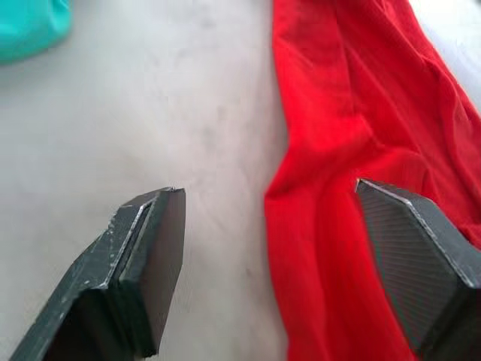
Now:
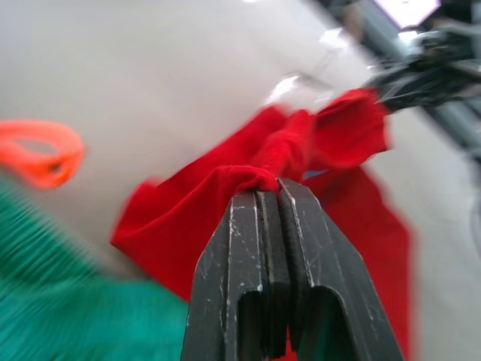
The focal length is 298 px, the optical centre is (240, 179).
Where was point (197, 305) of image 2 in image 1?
on the gripper
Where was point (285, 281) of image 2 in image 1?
on the gripper
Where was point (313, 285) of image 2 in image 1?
on the gripper
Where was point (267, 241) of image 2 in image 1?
on the gripper
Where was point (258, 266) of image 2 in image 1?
on the gripper
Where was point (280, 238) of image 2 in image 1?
on the gripper
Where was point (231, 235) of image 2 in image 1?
on the gripper
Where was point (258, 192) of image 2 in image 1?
on the gripper
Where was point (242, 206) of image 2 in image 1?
on the gripper
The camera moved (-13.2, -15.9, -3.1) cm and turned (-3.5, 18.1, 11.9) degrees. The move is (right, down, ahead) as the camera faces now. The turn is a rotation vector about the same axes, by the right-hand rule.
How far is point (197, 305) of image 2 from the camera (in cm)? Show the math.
In image 1: it moves with the camera, so can't triangulate
Depth ≈ 5.5 cm
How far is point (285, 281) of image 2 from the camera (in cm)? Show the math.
In image 1: it moves with the camera, so can't triangulate
Depth ≈ 5.8 cm
